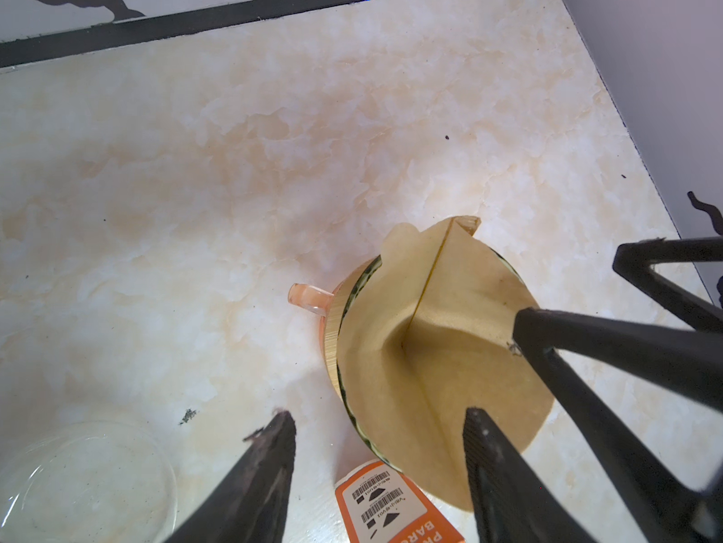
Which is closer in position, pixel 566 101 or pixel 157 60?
pixel 157 60

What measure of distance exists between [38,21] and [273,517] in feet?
1.321

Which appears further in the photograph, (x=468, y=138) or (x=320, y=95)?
(x=468, y=138)

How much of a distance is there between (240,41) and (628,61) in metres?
0.514

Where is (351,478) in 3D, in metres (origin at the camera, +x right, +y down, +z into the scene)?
(-0.007, 0.155, 0.252)

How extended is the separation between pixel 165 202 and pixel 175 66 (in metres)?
0.119

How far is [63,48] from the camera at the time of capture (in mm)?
267

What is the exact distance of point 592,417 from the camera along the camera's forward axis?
0.094 m

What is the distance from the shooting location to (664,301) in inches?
5.66

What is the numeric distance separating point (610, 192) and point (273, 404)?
43.5 centimetres

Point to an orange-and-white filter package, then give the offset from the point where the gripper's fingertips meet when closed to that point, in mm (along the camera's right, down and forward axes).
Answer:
(390,502), offset (15, 95, 108)

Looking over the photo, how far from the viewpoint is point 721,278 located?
0.396 meters

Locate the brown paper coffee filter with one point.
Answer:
(441, 358)

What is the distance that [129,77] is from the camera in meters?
0.264

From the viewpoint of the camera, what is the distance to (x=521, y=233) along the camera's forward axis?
0.320 metres

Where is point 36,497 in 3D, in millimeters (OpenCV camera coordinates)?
(-215, 140, 221)

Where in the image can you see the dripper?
[332,347]

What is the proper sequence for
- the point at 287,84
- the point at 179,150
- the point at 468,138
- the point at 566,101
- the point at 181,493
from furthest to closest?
the point at 566,101 > the point at 468,138 > the point at 287,84 > the point at 179,150 > the point at 181,493

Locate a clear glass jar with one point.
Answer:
(79, 474)

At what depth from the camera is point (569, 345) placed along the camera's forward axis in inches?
3.78

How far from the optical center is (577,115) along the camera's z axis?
358 mm
